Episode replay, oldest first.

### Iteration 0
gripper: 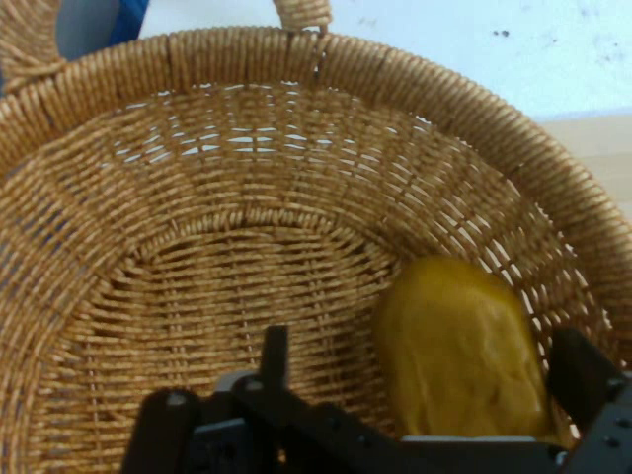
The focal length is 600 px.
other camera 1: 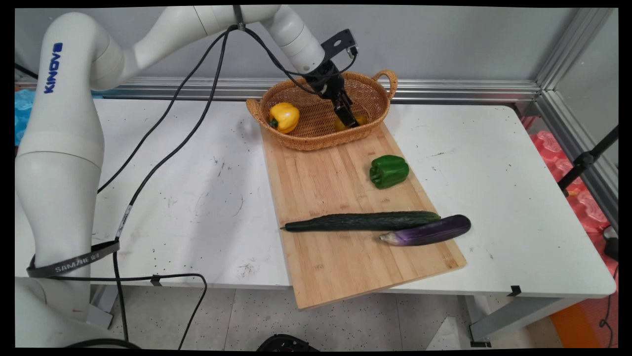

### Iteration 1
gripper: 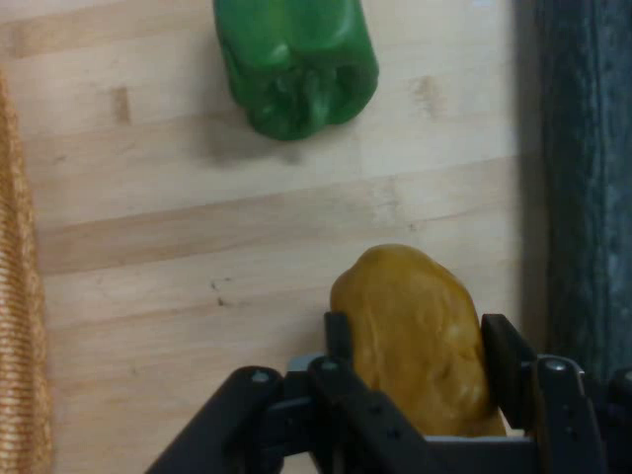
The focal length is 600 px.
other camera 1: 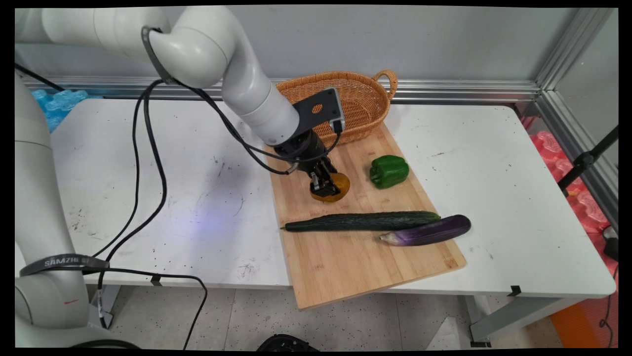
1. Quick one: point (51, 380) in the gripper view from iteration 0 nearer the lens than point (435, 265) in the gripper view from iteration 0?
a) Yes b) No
b
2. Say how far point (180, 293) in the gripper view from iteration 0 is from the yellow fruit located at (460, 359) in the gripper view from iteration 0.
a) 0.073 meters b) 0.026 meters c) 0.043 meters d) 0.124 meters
d
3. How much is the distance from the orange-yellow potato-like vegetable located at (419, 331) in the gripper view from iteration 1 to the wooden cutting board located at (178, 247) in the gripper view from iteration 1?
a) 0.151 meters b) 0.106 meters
a
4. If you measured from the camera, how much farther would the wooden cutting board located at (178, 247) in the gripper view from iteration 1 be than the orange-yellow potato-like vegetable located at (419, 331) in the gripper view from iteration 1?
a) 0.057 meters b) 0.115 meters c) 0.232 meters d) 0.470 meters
b
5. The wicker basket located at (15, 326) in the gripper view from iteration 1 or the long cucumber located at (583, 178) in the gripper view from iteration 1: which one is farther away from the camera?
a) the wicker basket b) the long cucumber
b
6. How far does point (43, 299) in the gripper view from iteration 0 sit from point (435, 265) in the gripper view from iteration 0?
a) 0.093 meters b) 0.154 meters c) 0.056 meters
b
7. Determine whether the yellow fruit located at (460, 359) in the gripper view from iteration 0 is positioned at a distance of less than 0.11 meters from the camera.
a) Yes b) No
b
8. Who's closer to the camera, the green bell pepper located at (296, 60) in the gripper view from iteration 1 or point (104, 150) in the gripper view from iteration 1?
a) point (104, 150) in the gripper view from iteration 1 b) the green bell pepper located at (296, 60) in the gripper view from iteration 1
b
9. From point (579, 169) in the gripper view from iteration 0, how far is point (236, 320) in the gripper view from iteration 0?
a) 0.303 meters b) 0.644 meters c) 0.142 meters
c
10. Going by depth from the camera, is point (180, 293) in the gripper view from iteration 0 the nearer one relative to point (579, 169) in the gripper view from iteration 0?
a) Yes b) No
b
